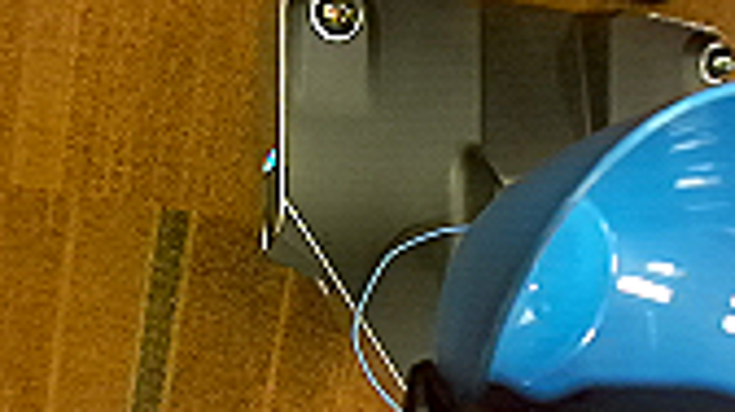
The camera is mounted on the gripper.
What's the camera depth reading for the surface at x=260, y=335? roughly 73.0 centimeters
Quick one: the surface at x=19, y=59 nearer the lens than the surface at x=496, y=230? no
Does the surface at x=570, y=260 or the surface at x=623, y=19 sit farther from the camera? the surface at x=623, y=19
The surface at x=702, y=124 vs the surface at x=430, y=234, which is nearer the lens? the surface at x=702, y=124
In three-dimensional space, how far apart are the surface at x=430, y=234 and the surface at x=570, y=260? roughly 23.9 centimeters
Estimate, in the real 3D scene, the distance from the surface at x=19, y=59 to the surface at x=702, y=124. roughly 79.3 centimeters
